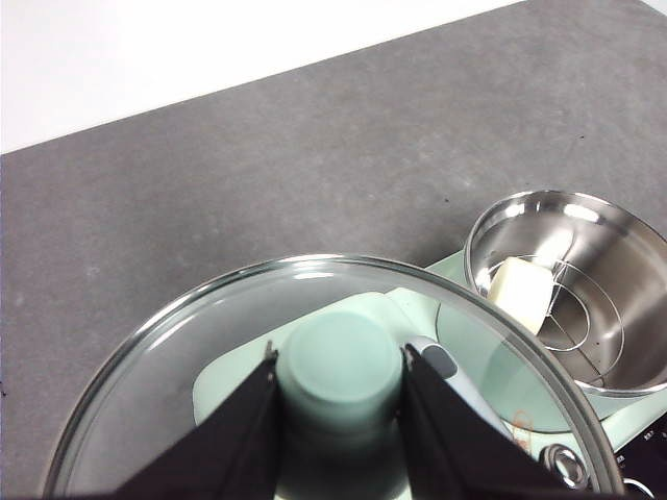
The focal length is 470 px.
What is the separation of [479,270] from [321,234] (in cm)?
19.1

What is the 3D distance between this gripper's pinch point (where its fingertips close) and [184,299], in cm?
6.8

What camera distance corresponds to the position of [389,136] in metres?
0.583

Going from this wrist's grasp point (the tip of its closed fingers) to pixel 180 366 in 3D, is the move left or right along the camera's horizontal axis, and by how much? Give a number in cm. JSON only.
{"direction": "left", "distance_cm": 5.6}

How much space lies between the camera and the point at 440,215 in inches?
20.41

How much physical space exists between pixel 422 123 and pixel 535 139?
142 mm

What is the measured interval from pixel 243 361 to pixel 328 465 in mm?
79

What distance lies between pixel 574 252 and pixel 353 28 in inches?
17.65

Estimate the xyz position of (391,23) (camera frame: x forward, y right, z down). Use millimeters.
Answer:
(685, 72, -328)

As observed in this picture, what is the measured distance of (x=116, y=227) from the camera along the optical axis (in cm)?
47.8

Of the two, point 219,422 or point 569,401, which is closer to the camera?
point 219,422

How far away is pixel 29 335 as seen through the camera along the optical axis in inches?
16.08

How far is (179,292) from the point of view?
17.43 inches

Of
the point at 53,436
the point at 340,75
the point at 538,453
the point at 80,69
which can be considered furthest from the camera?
the point at 340,75

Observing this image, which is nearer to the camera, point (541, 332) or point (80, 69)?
point (541, 332)

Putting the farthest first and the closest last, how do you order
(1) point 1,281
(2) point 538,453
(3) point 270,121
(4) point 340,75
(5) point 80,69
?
(4) point 340,75, (3) point 270,121, (5) point 80,69, (1) point 1,281, (2) point 538,453

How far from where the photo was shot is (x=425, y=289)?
18.8cm

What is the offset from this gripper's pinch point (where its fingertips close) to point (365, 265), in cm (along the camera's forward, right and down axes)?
(5.7, 1.0, -2.1)

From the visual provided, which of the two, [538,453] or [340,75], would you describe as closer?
[538,453]

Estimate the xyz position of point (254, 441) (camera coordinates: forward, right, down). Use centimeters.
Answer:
(8.3, -1.5, 3.3)

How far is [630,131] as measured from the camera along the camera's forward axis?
618 millimetres

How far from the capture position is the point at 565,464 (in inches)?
5.76

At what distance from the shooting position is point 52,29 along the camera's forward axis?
0.459 meters

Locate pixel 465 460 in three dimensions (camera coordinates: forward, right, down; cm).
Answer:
(7.3, 1.9, 3.2)

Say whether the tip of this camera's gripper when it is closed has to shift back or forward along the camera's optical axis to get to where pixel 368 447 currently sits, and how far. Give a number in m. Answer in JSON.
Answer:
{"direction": "back", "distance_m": 0.028}

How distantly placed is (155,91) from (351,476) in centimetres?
56.6

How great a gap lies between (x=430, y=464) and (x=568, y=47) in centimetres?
79.3
